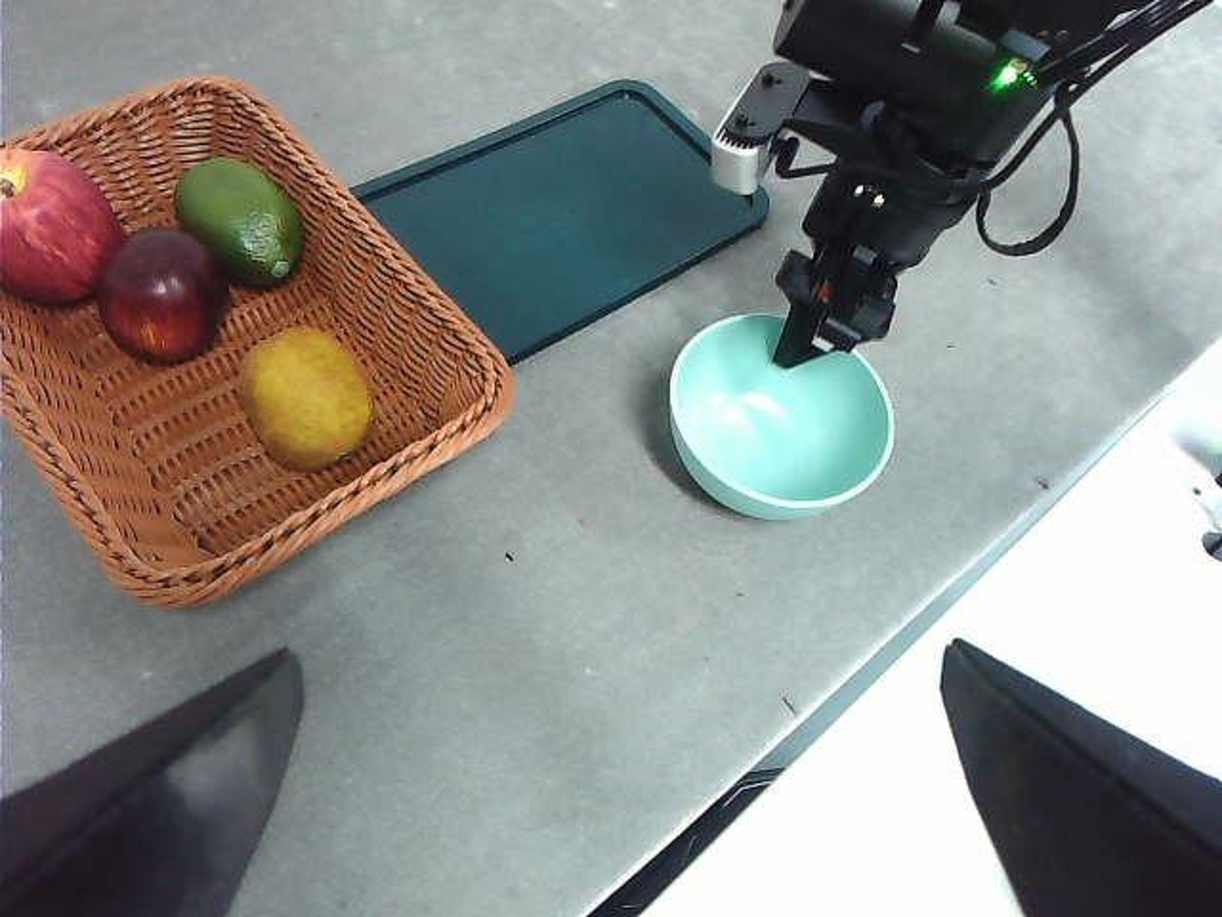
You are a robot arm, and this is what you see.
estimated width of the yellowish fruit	0.058 metres
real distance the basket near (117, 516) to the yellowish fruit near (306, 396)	0.094 metres
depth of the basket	0.370 metres
